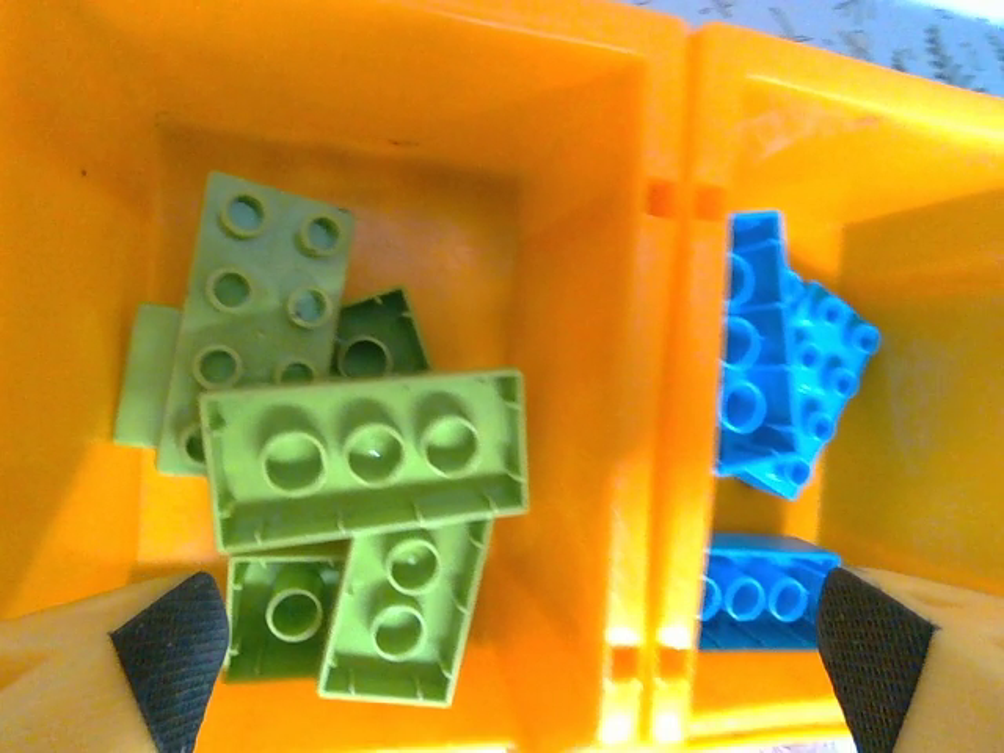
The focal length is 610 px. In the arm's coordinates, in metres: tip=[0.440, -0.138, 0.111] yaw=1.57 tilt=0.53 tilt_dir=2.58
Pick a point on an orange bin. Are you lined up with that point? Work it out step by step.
Orange bin: pixel (880, 163)
Spot straight below the gripper: (452, 522)
Gap right in the image ~ 0.110 m
Gap up in the image ~ 0.086 m
Image right, in the arm's axes = (cos(yaw), sin(yaw)) = (cos(1.57), sin(1.57)) = (0.001, 1.000)
Image up, in the arm's axes = (-sin(yaw), cos(yaw)) = (-1.000, 0.001)
Move = gap right * image right + gap up * image up = 0.110 * (0.001, 1.000) + 0.086 * (-1.000, 0.001) = (-0.086, 0.110) m
Target = tip + move = (0.440, -0.138) + (-0.086, 0.110) = (0.354, -0.028) m
Length of the move = sqrt((-0.086)**2 + 0.110**2) = 0.140 m
Lined up (within 0.02 m)? 0.140 >= 0.02, so no
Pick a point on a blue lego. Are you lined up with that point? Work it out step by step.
Blue lego: pixel (761, 579)
Spot straight below the gripper: (452, 522)
Gap right in the image ~ 0.101 m
Gap up in the image ~ -0.031 m
Image right, in the arm's axes = (cos(yaw), sin(yaw)) = (cos(1.57), sin(1.57)) = (0.001, 1.000)
Image up, in the arm's axes = (-sin(yaw), cos(yaw)) = (-1.000, 0.001)
Move = gap right * image right + gap up * image up = 0.101 * (0.001, 1.000) + (-0.031) * (-1.000, 0.001) = (0.031, 0.101) m
Target = tip + move = (0.440, -0.138) + (0.031, 0.101) = (0.471, -0.037) m
Length of the move = sqrt(0.031**2 + 0.101**2) = 0.106 m
Lined up (within 0.02 m)? 0.106 >= 0.02, so no
